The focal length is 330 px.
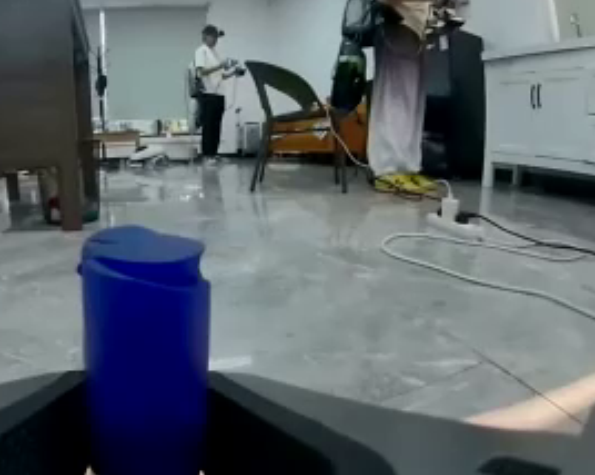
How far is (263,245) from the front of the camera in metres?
0.816

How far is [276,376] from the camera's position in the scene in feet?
1.170

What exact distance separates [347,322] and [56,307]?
424 mm

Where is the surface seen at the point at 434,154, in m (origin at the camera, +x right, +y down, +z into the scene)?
(1.055, -0.599, 2.682)

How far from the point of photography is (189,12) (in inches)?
170.37

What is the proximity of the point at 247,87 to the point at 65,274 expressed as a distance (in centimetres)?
522.7

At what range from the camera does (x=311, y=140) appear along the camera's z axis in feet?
11.788

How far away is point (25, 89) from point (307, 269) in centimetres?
84.0

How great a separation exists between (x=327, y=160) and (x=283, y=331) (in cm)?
350.8

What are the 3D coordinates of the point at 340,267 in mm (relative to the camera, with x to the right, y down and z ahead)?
(85, 58, 703)

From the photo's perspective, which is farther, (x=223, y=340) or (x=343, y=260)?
(x=343, y=260)

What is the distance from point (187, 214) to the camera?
111.9 centimetres

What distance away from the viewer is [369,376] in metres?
0.378

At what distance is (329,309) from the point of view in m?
0.523

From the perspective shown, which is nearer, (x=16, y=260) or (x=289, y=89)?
(x=16, y=260)

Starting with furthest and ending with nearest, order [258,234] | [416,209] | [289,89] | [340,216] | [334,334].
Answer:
1. [289,89]
2. [416,209]
3. [340,216]
4. [258,234]
5. [334,334]

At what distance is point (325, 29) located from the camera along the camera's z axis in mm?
4116
